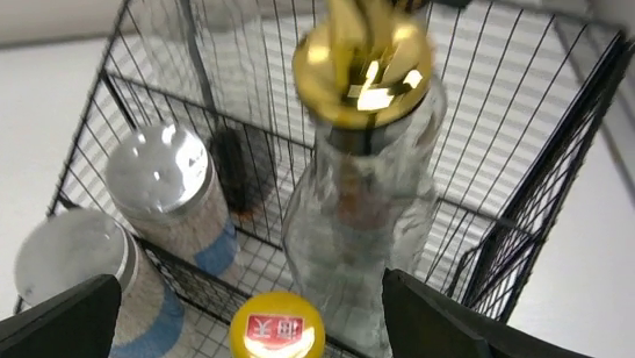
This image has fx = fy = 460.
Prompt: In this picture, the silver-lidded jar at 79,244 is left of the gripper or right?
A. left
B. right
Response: A

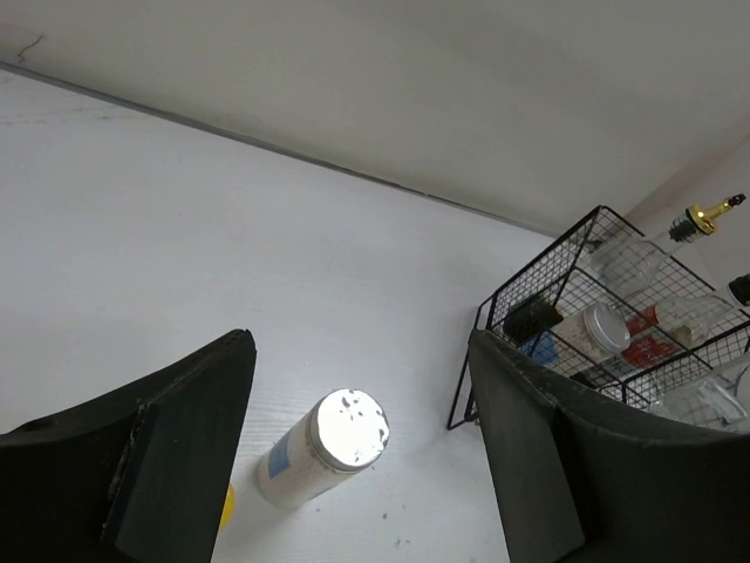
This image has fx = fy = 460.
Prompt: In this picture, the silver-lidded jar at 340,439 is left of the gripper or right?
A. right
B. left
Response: B

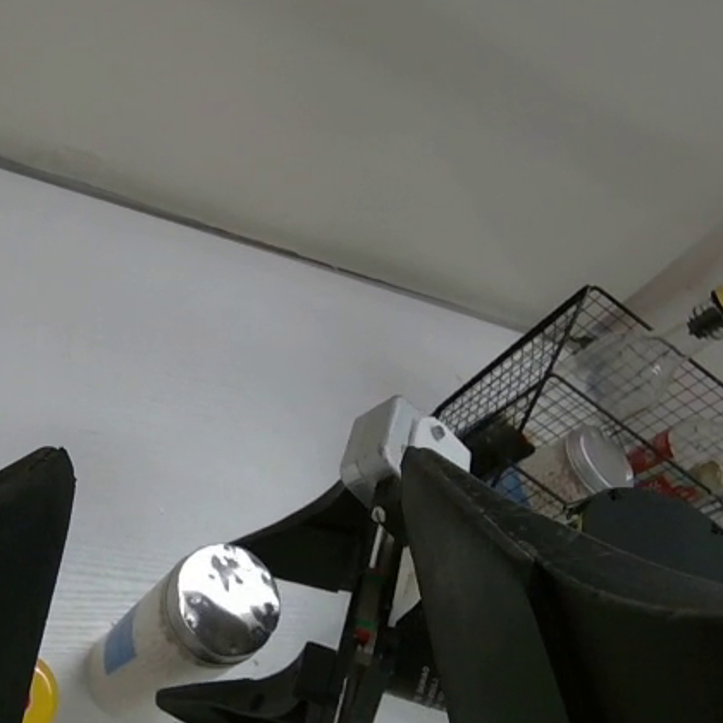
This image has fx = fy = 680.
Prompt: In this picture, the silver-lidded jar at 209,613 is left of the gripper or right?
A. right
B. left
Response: B

